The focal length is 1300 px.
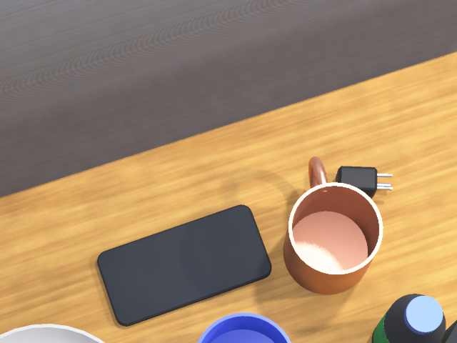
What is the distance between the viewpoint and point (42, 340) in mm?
1181

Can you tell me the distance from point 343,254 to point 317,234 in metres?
0.032

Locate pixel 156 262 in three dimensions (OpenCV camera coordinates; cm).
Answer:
(-6.8, 8.5, 121.7)

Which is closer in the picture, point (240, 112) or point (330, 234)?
point (330, 234)

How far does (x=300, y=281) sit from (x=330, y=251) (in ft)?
0.144

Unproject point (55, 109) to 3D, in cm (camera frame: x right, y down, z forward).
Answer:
(-24.7, -8.8, 185.9)

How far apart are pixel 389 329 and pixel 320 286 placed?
0.103 metres

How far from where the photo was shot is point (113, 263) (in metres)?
1.216

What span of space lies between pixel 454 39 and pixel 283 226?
3.371ft

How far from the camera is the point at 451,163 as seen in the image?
4.119 feet

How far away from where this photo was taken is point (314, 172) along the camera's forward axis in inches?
46.11

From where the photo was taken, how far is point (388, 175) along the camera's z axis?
1.225 m

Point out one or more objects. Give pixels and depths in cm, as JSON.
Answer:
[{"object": "phone", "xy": [183, 265], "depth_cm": 121.6}, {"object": "bottle", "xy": [411, 321], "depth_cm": 105.8}]

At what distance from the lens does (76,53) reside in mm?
1691

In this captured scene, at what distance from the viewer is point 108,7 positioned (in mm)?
1591

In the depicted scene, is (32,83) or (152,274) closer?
(152,274)

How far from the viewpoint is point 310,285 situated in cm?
119.5

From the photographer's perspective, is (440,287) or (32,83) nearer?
(440,287)
